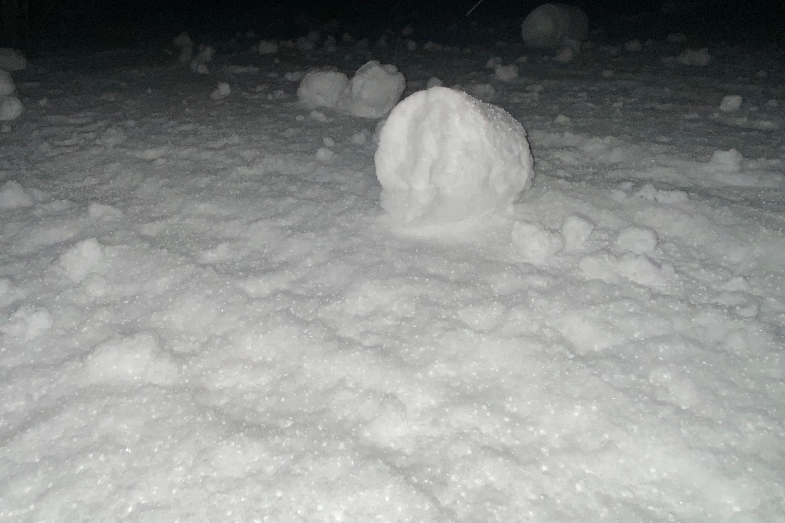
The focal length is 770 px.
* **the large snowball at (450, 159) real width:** 0.35 metres
